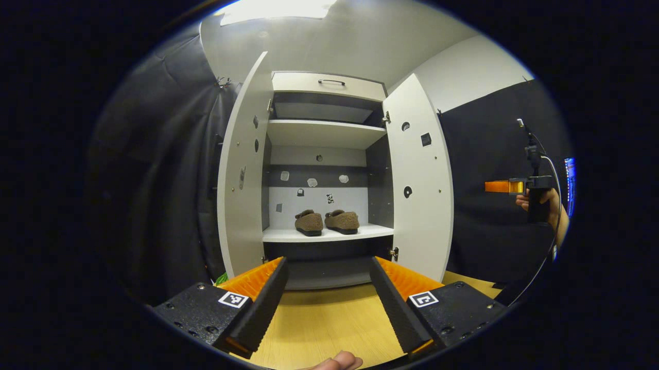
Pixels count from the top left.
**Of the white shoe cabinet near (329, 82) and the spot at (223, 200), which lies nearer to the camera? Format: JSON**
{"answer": "spot at (223, 200)"}

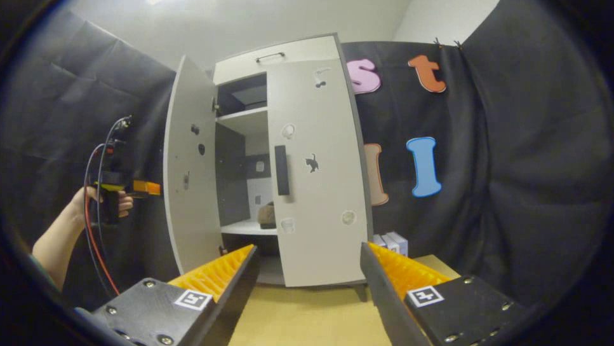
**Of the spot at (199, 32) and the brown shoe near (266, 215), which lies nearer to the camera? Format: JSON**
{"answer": "brown shoe near (266, 215)"}

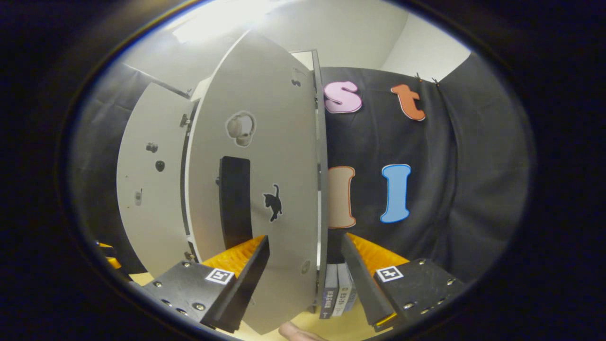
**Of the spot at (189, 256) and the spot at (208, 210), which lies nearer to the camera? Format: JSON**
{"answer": "spot at (208, 210)"}

